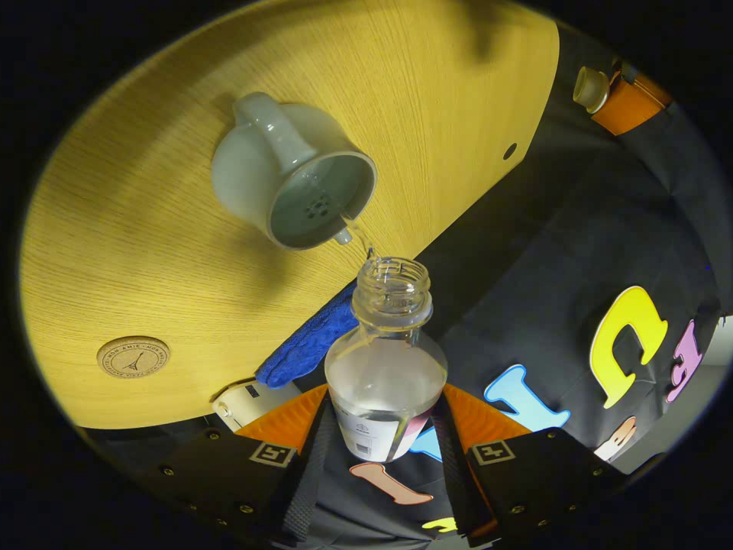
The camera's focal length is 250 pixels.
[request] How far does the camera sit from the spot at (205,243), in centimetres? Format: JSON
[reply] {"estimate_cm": 16.9}
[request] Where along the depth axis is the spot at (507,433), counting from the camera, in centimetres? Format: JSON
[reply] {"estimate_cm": 7.1}
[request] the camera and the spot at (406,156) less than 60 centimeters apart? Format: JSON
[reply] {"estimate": true}
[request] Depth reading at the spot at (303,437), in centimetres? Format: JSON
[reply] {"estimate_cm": 8.1}
